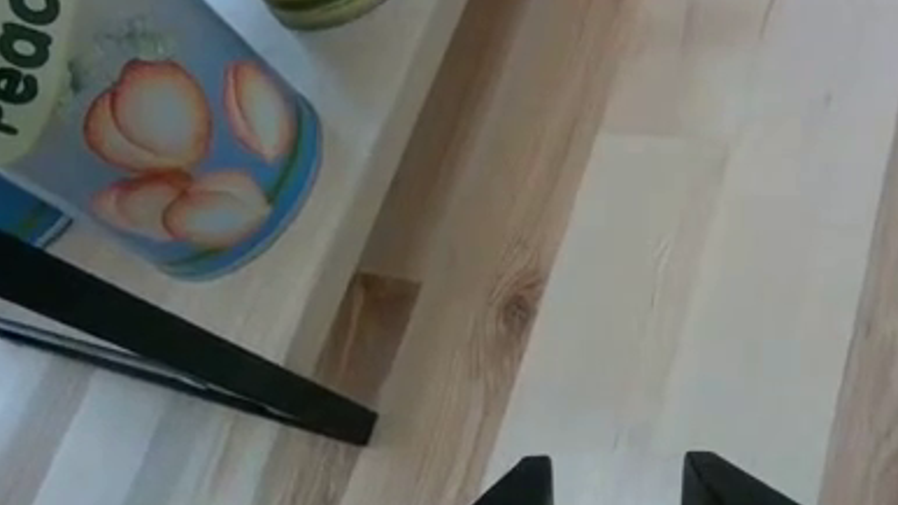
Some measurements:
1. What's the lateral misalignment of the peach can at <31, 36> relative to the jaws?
left: 11.1 cm
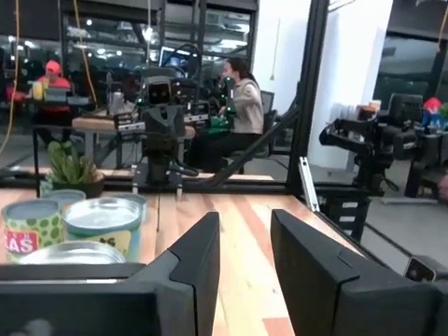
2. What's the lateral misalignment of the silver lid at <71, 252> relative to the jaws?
left: 11.0 cm
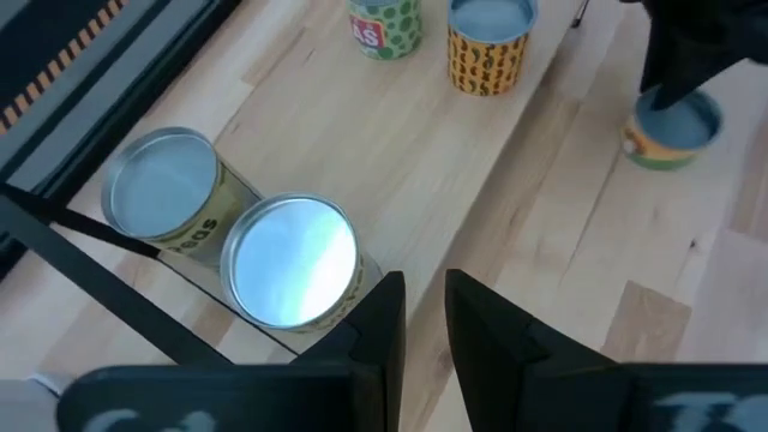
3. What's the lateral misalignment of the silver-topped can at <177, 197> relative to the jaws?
left: 12.4 cm
